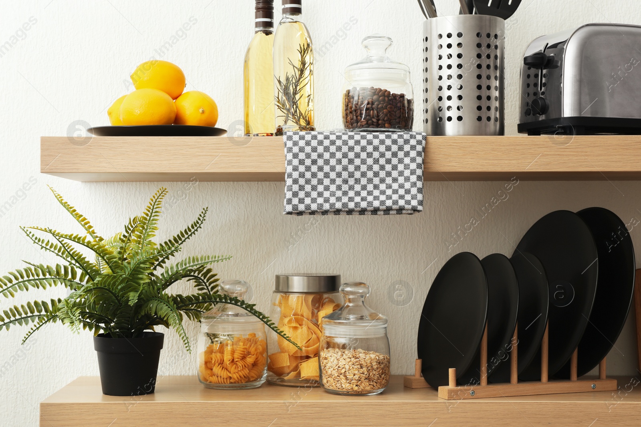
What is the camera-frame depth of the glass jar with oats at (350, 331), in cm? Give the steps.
Edge pixels: (354, 282), (354, 394)
True size across the line of sight ≈ 18.8 cm
Size in the image = 394 - 282 = 112 px
Focal length ≈ 560 px
Depth = focal length * true size / size in the image = 560 * 18.8 / 112 = 94.0 cm
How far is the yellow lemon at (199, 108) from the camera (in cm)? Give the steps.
Edge pixels: (176, 108), (217, 108)
True size across the line of sight ≈ 7.0 cm
Size in the image = 217 - 176 = 41 px
Depth = focal length * true size / size in the image = 560 * 7.0 / 41 = 95.6 cm
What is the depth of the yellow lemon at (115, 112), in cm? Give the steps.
Edge pixels: (123, 95), (118, 125)
True size across the line of sight ≈ 5.2 cm
Size in the image = sqrt((123 - 118)^2 + (125 - 95)^2) = 30 px
Depth = focal length * true size / size in the image = 560 * 5.2 / 30 = 97.1 cm
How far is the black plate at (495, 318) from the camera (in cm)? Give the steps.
Edge pixels: (501, 253), (475, 383)
True size across the line of sight ≈ 22.6 cm
Size in the image = sqrt((501 - 475)^2 + (383 - 253)^2) = 133 px
Depth = focal length * true size / size in the image = 560 * 22.6 / 133 = 95.2 cm
